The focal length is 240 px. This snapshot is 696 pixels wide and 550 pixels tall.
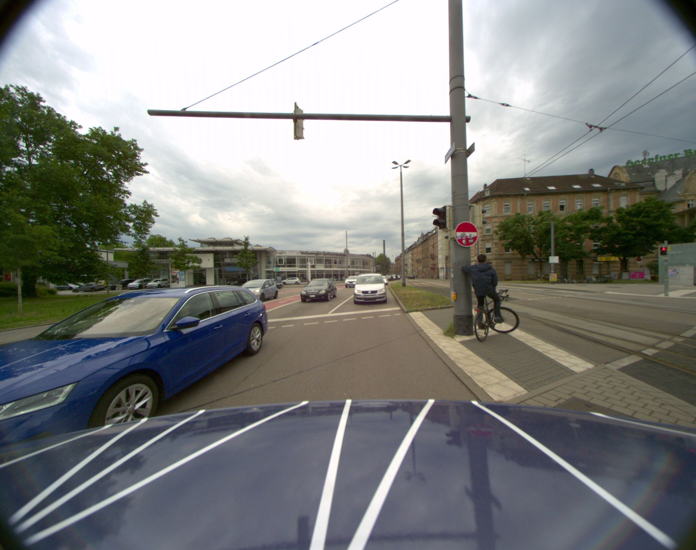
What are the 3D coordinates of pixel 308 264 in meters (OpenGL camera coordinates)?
(-8.95, 2.99, -53.38)

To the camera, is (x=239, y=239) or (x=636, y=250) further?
(x=239, y=239)

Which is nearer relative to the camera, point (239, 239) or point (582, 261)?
point (582, 261)

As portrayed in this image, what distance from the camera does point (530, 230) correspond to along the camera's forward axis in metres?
35.7

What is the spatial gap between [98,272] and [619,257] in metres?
66.2

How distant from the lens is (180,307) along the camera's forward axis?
343 cm

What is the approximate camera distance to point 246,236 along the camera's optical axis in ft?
96.8

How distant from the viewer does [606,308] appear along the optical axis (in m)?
10.6

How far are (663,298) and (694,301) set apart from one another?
222 centimetres

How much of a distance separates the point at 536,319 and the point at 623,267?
43.5 metres

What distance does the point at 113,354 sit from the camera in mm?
2611

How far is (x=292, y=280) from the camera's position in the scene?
49992 millimetres

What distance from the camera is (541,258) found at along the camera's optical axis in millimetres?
36592

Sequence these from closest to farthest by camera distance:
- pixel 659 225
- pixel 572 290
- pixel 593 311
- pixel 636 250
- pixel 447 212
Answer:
1. pixel 447 212
2. pixel 593 311
3. pixel 572 290
4. pixel 659 225
5. pixel 636 250

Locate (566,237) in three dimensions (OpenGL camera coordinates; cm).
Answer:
(3285, 610, -3706)

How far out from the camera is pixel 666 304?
38.3 ft

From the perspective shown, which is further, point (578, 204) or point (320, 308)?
point (578, 204)

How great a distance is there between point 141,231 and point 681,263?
54574 millimetres

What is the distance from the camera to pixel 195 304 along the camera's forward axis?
12.1 feet

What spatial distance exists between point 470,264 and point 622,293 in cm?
3511

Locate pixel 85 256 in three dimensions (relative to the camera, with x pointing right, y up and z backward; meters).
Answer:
(-26.50, 2.11, -24.54)

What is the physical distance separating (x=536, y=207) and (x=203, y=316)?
179 feet

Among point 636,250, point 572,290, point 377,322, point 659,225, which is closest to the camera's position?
point 377,322
